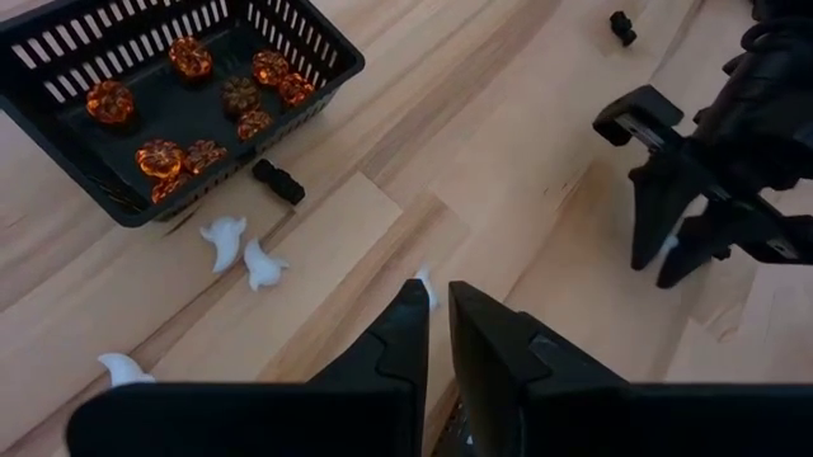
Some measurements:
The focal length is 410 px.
Input: In the picture, would the orange rounded decoration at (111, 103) be moved right or left to get to the small black toy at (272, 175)?
Output: right
Input: Would a leftward move of the gripper carry it toward the white ghost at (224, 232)?
Output: yes
Input: Moving the orange rounded decoration toward the white ghost: up or down, as seen in the picture?
Output: down
Input: Tell me whether the small black toy needs to go down or up in the image to reach the orange rounded decoration.
Output: up
